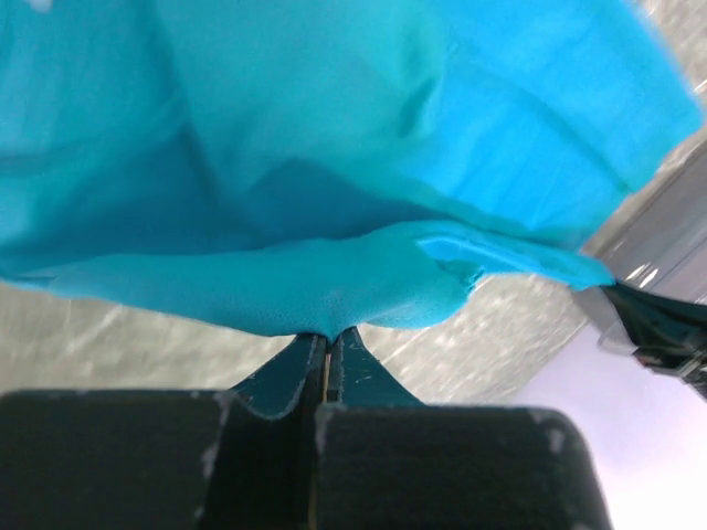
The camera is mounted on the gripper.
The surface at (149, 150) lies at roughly 21.1 cm from the camera.
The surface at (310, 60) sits 21.7 cm from the camera.
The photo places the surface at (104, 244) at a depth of 22.8 cm.
